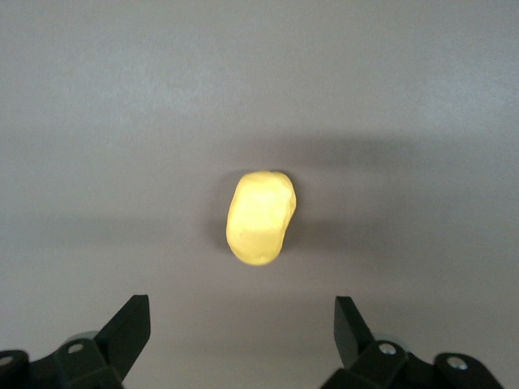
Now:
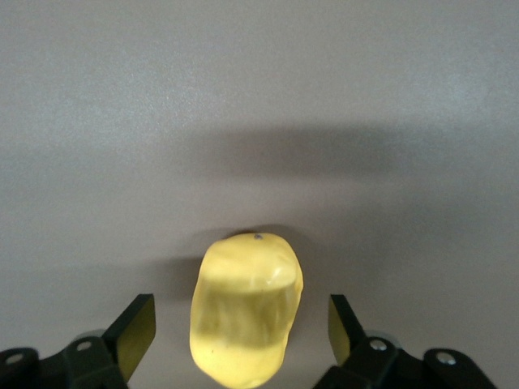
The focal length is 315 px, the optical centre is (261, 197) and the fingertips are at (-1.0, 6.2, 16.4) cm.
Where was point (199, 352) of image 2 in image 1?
[232, 235]
